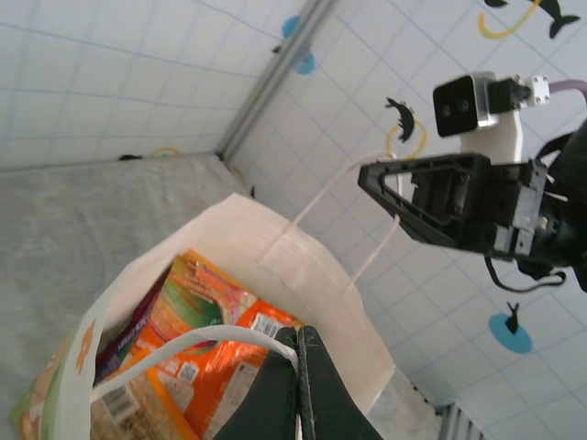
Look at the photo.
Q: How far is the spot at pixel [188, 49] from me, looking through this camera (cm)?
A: About 55.7 centimetres
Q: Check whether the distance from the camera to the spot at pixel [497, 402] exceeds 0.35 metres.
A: Yes
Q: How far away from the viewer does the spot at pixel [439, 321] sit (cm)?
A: About 69.4 centimetres
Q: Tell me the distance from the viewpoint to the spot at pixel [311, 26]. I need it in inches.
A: About 26.4 inches
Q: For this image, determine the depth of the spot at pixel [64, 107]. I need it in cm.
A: About 48.9 centimetres
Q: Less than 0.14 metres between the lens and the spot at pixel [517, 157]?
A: No
